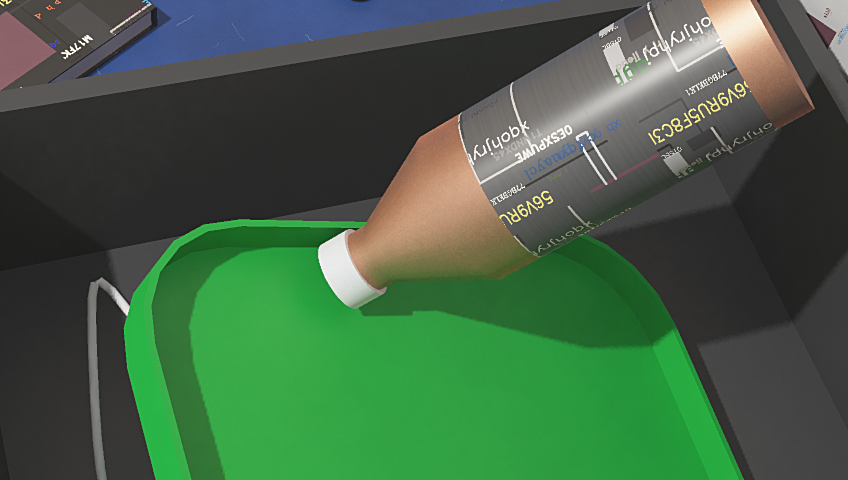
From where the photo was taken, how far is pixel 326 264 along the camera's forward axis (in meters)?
0.583

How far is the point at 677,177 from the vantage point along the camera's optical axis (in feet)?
1.776

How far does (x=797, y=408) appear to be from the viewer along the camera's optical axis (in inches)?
27.35

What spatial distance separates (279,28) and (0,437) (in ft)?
0.927

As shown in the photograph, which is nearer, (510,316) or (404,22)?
(510,316)

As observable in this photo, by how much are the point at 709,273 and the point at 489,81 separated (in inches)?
6.09

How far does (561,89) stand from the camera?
1.754ft

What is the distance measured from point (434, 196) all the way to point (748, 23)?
13.1cm

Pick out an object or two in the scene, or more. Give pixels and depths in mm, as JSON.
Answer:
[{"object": "bottle", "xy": [573, 146], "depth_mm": 530}]

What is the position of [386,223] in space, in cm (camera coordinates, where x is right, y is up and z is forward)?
(-1.5, 0.6, 56.8)

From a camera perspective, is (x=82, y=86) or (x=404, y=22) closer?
(x=82, y=86)

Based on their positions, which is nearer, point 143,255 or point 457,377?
point 457,377

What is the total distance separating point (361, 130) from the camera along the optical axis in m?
0.678

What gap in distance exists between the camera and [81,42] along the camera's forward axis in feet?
2.446

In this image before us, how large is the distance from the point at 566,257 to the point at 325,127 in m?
0.130

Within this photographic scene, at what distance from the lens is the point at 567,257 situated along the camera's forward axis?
69.0 centimetres

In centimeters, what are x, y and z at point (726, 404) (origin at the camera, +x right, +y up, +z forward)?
(14.4, -7.8, 69.1)

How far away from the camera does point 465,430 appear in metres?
0.597
